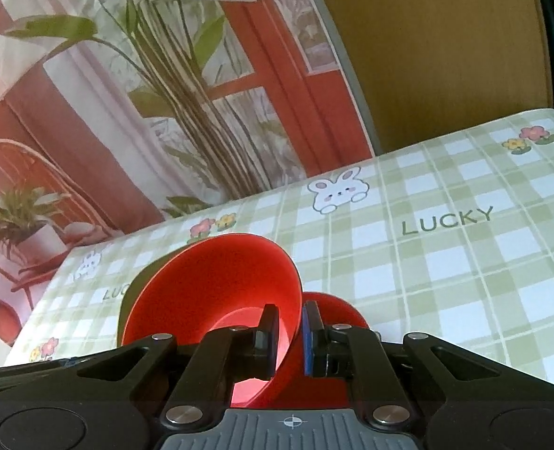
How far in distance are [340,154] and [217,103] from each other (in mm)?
191

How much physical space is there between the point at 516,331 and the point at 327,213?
0.25 metres

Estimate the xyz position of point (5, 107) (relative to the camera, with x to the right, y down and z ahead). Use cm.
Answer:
(-47.3, -20.5, 45.1)

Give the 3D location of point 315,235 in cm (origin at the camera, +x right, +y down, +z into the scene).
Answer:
(4.2, 1.1, 38.1)

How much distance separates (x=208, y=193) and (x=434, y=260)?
41.2 centimetres

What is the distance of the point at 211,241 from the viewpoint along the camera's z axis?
197 millimetres

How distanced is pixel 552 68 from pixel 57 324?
85.9cm

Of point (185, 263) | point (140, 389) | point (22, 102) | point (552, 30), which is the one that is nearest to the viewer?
point (140, 389)

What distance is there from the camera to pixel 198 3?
1.245 ft

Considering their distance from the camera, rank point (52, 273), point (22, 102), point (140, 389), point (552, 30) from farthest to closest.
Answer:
1. point (52, 273)
2. point (22, 102)
3. point (552, 30)
4. point (140, 389)

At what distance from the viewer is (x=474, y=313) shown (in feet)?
0.75

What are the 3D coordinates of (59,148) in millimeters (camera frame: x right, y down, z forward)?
(-383, -135, 522)

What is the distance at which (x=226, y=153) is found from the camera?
53.7 centimetres

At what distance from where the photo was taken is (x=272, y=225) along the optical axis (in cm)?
43.3

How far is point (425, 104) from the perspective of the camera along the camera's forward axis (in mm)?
466

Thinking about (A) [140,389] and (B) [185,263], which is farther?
(B) [185,263]

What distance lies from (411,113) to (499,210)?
0.798 ft

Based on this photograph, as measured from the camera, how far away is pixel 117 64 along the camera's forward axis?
0.43 metres

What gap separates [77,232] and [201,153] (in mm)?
364

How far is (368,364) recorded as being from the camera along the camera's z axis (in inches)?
2.98

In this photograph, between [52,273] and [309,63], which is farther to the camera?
[52,273]

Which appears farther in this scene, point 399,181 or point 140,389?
point 399,181

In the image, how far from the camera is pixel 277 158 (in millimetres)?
528
